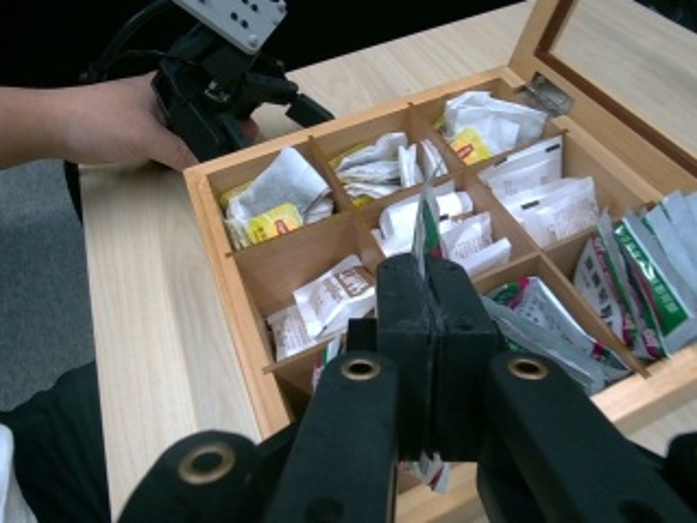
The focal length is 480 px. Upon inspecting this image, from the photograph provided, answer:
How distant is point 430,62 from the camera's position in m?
0.472

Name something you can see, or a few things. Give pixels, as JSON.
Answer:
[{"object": "thin tea bag packet", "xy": [421, 234]}]

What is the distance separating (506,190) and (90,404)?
320mm

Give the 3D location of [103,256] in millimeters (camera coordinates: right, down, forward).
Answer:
(-179, -4, 356)

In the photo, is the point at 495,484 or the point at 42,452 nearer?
the point at 495,484

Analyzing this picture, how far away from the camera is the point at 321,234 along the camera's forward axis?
25.9 centimetres

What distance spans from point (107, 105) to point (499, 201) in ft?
0.879

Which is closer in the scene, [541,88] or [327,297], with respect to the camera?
[327,297]

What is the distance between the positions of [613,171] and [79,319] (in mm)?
1124

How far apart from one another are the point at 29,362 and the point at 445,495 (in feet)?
3.673

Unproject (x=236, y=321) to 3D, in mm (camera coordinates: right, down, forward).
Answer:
(-51, 28, 221)

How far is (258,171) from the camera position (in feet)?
0.980

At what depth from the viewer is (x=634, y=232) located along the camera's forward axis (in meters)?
0.219

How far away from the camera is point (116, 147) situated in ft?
1.105

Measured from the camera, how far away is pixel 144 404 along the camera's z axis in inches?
11.09

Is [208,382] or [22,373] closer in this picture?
[208,382]

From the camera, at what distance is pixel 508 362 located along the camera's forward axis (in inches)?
2.81

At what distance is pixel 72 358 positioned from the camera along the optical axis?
1.020 m
